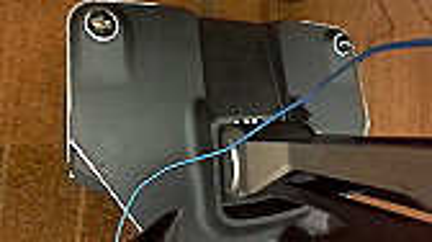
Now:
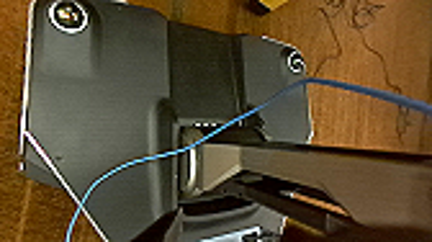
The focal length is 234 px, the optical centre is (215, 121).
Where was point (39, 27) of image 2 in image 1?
[76, 39]
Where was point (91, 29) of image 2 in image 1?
[123, 35]
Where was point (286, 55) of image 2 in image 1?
[330, 37]
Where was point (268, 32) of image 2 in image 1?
[306, 16]
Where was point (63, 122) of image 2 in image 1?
[104, 129]
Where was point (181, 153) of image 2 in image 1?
[222, 153]
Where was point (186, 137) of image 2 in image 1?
[226, 137]
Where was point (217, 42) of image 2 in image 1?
[251, 33]
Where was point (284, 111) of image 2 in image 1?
[332, 101]
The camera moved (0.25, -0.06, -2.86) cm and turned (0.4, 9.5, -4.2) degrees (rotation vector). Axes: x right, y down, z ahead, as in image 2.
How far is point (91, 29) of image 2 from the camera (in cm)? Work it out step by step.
Match in image 1: (123, 35)
Lens distortion: small
Without the rotation = (123, 35) rotated by (-0.4, -9.5, 4.2) degrees = (82, 21)
Parallax in x = 82 - 91 = -9 px, too small to triangulate
Depth ~ 39.5 cm
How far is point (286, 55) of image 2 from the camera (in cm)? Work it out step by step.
Match in image 1: (330, 37)
Lens distortion: small
Without the rotation = (330, 37) rotated by (-0.4, -9.5, 4.2) degrees = (290, 51)
Parallax in x = 290 - 286 = 4 px, too small to triangulate
Depth ~ 63.7 cm
